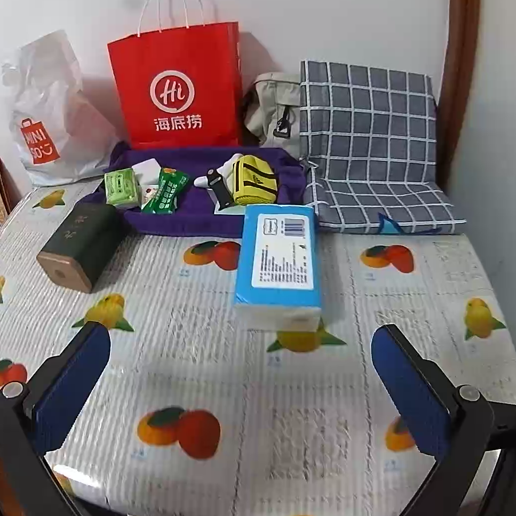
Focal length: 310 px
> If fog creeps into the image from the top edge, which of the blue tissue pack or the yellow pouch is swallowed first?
The yellow pouch.
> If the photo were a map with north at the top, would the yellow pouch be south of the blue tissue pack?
No.
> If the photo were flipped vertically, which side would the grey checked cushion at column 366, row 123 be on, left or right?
Right.
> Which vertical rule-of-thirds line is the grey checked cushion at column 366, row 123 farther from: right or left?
Left.
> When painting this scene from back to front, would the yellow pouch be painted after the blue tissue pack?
No.
